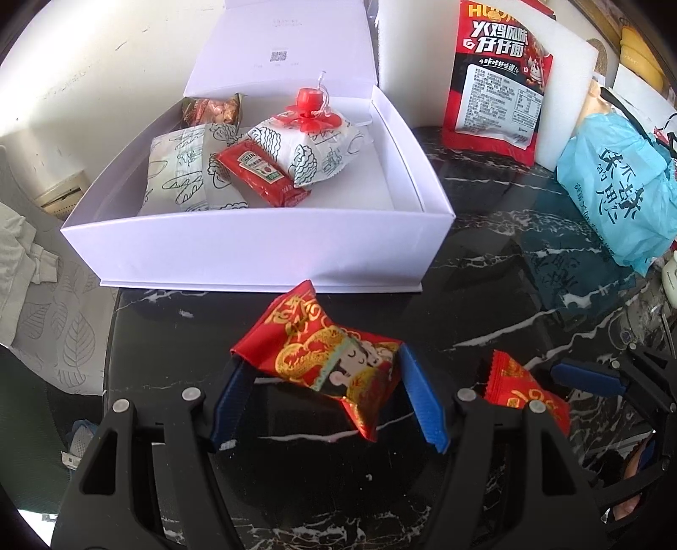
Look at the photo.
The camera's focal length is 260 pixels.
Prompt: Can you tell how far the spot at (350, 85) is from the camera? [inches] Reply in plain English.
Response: The spot at (350, 85) is at a depth of 9.0 inches.

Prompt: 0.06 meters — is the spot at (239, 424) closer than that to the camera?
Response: No

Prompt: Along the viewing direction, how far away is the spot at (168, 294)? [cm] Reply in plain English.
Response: Seen from the camera, the spot at (168, 294) lies at a depth of 13.9 centimeters.

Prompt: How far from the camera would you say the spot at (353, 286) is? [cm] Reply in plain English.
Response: Seen from the camera, the spot at (353, 286) lies at a depth of 14.0 centimeters.

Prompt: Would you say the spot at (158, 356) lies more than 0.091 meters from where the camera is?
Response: Yes

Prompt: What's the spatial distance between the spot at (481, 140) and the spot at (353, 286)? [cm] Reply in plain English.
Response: Going straight from the spot at (481, 140) to the spot at (353, 286) covers 27.5 centimeters.

